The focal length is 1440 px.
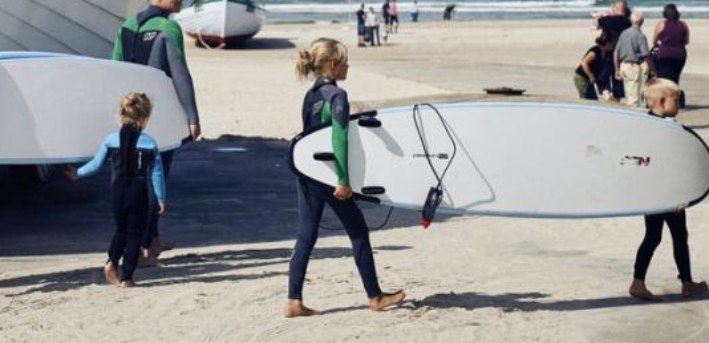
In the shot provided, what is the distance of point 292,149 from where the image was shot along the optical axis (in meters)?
7.84

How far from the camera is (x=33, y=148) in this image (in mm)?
9051

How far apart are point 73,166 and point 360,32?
105 feet

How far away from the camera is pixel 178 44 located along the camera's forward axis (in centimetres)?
935

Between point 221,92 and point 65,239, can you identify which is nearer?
point 65,239

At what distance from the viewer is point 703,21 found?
55.3 meters

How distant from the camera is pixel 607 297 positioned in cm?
846

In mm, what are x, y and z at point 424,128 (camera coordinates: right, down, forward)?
(397, -247, 8230)

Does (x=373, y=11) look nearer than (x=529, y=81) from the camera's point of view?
No

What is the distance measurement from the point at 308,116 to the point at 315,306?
109 centimetres

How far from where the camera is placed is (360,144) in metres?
8.11

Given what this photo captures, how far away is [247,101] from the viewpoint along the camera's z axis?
72.4ft

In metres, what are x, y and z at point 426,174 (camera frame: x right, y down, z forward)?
(0.41, 0.02, 8.24)

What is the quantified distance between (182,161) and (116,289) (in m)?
6.41

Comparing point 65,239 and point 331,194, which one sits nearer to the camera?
point 331,194

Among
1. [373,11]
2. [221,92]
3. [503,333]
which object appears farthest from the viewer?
[373,11]

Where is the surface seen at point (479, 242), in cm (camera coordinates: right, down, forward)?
(89, 50, 1030)

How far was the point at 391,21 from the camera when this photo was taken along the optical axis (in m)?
48.5

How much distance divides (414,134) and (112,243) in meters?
1.95

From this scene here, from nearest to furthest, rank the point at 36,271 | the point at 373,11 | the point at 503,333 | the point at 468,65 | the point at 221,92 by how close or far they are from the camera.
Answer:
1. the point at 503,333
2. the point at 36,271
3. the point at 221,92
4. the point at 468,65
5. the point at 373,11

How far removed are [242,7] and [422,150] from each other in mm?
33123

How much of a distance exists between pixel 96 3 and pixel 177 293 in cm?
339

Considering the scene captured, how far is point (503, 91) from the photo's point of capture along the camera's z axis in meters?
9.08
